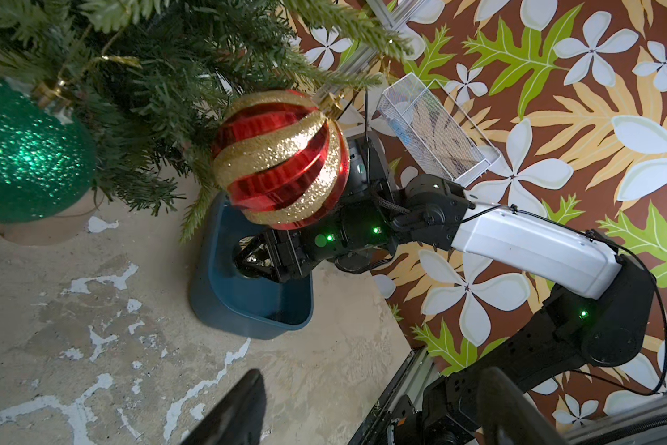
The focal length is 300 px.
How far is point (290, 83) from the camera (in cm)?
20.3
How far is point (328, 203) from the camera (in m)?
0.179
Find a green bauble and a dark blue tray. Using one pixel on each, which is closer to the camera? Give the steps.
Green bauble: at (19, 159), depth ≈ 11.8 cm
Dark blue tray: at (264, 306), depth ≈ 46.1 cm
Compare the depths: 11.8 < 46.1
Closer: green bauble
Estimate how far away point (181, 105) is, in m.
0.166
